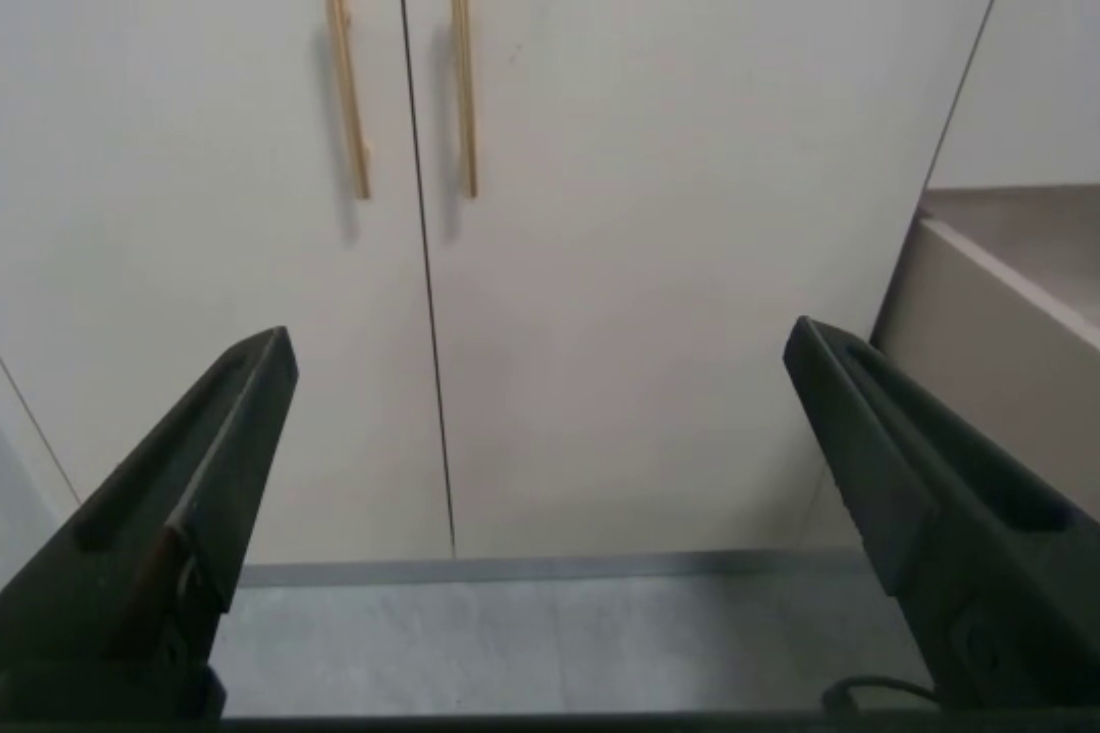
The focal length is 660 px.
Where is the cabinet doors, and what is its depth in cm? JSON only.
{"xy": [661, 245], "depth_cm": 53.6}
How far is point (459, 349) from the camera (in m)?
0.59
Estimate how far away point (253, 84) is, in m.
0.46
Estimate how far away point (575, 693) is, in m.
0.73
